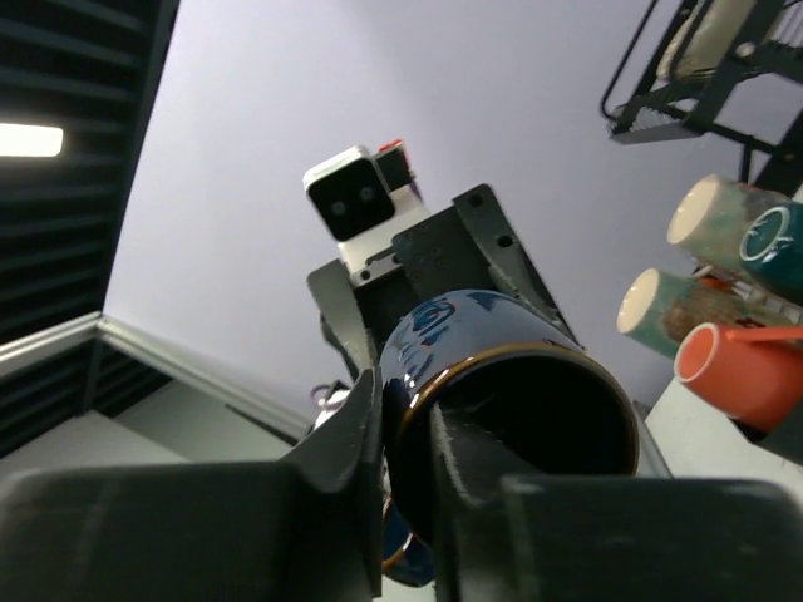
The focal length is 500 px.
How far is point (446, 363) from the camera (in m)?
0.119
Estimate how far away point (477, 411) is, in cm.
16.0
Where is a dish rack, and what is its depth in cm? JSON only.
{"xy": [771, 49], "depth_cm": 30.9}
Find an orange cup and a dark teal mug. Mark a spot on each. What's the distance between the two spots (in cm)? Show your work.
Orange cup: at (745, 370), depth ≈ 39.3 cm
Dark teal mug: at (771, 251), depth ≈ 36.7 cm
Difference across the image ≈ 9.3 cm
Depth difference = 39.3 - 36.7 = 2.6 cm
Total distance = sqrt(difference across the image^2 + depth difference^2) = sqrt(9.3^2 + 2.6^2) = 9.7 cm
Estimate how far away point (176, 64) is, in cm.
76.6
